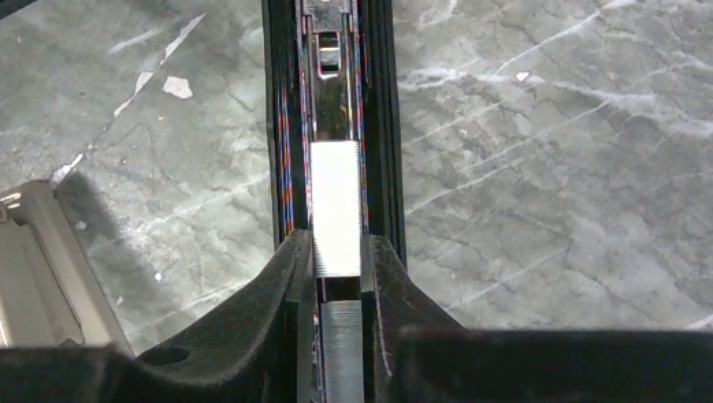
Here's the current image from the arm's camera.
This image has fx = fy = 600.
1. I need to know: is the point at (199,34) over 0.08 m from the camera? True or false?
True
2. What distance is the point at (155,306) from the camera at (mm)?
193 mm
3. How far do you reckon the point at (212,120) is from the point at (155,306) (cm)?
6 cm
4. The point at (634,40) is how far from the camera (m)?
0.18 m
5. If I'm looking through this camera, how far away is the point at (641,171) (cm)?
18 cm
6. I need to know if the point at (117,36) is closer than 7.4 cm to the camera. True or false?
False
